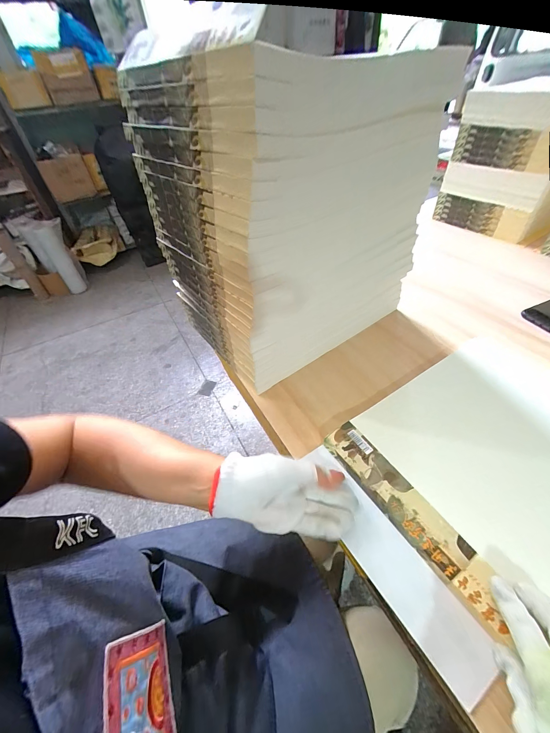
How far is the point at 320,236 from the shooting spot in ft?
1.193

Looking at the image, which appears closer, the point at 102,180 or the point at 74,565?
the point at 74,565

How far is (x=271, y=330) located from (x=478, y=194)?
2.690 feet

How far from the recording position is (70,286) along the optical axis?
7.083 feet

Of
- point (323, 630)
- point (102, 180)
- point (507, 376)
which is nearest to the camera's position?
point (323, 630)

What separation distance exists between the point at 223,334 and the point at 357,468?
0.285m

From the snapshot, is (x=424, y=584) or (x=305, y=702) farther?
(x=305, y=702)

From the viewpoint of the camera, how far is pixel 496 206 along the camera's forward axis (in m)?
0.791

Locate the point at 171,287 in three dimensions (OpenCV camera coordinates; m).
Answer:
(-0.756, -0.573, 2.122)

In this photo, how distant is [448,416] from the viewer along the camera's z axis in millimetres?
424

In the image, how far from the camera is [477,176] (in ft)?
2.606

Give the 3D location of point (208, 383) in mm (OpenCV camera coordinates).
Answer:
(-362, 90, 1581)

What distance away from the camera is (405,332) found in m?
0.576

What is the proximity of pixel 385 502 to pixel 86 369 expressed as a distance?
1862 millimetres

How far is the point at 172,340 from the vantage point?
1.787 meters

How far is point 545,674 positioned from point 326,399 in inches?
13.37

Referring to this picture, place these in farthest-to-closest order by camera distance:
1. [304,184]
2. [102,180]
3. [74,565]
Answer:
[102,180] > [304,184] > [74,565]

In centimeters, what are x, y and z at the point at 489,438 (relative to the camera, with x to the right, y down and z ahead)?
(29.5, 9.8, 39.9)

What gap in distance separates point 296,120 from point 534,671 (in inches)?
18.75

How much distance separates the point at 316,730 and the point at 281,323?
1.618ft

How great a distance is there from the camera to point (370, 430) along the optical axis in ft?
1.359

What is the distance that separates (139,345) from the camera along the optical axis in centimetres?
182.2

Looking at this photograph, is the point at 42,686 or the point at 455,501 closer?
the point at 42,686
